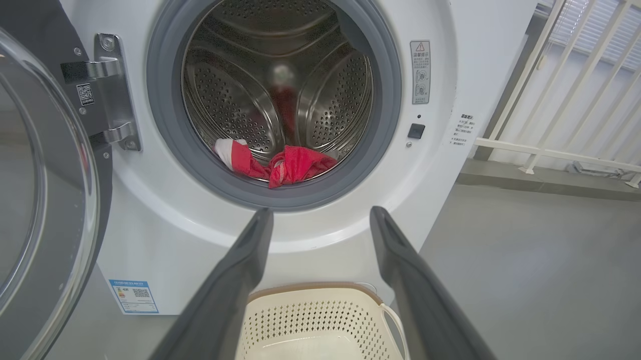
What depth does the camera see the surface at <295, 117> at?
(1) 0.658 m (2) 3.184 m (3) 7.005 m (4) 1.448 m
(1) 0.658 m
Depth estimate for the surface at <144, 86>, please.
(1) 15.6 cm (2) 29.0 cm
(2) 29.0 cm
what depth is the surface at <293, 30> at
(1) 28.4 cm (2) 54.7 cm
(2) 54.7 cm
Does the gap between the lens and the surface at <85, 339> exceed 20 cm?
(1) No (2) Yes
(2) Yes
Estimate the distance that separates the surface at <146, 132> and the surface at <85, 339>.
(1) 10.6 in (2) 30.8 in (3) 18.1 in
(3) 18.1 in
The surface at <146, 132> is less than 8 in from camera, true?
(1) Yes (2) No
(2) No
